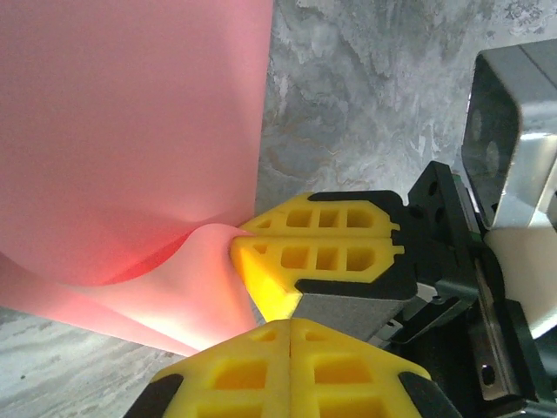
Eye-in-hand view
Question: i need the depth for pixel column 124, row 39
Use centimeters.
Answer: 8.8 centimeters.

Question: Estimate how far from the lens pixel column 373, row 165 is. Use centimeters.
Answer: 26.2 centimeters.

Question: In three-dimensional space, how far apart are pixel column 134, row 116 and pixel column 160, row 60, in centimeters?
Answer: 1.8 centimeters.

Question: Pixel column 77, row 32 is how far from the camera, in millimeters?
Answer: 79 millimeters.

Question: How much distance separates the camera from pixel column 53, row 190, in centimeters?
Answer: 8.4 centimeters.

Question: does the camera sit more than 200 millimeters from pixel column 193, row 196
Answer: No.

